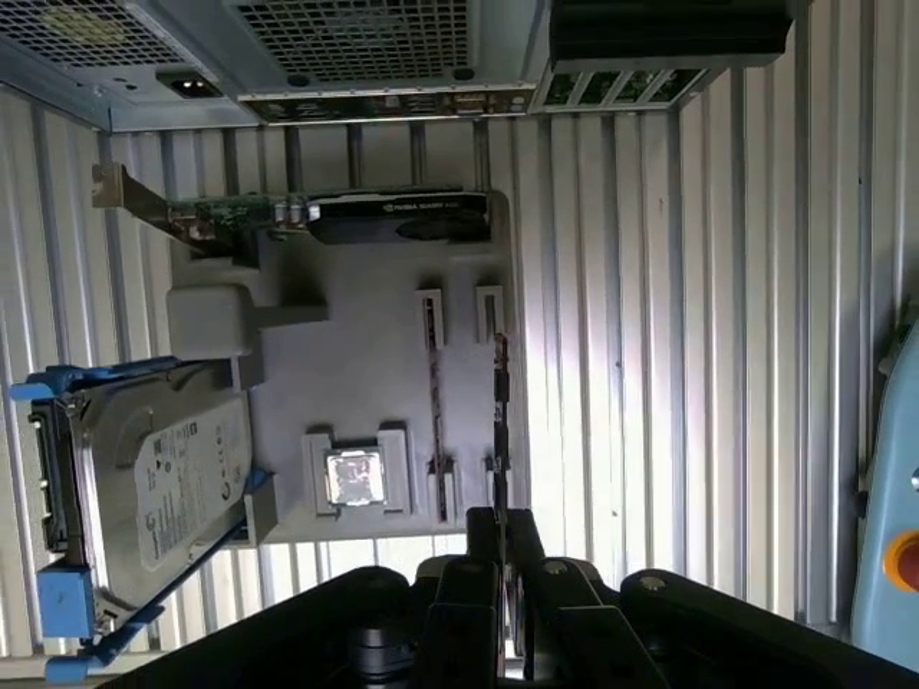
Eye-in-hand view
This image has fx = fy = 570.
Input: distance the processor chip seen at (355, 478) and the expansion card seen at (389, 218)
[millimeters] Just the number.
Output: 165
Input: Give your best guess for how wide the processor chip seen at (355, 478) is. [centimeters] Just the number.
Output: 3.5
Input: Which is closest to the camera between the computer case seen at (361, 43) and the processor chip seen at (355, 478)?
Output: computer case
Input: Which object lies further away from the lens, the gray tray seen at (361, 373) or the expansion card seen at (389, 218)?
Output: gray tray
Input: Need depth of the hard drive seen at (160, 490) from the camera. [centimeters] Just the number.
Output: 25.9
